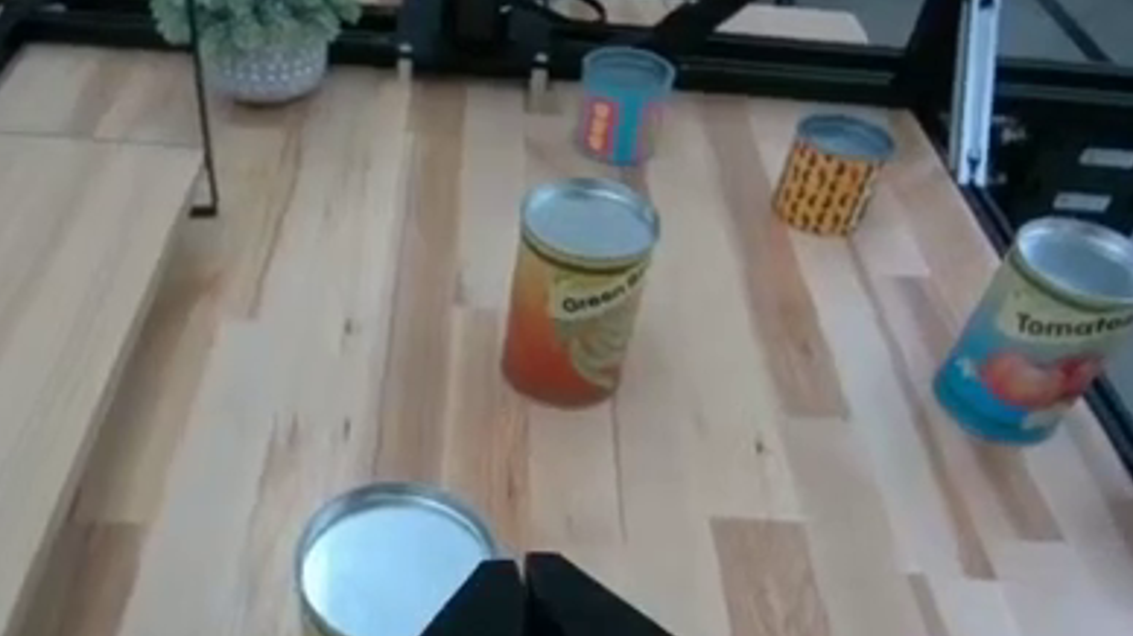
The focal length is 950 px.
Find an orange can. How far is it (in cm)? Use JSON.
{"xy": [591, 223], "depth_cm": 45.1}
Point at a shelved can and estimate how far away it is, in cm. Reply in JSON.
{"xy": [1078, 281], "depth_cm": 44.0}
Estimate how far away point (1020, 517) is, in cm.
46.7
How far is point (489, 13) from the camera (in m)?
0.722
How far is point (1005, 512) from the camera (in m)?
0.468
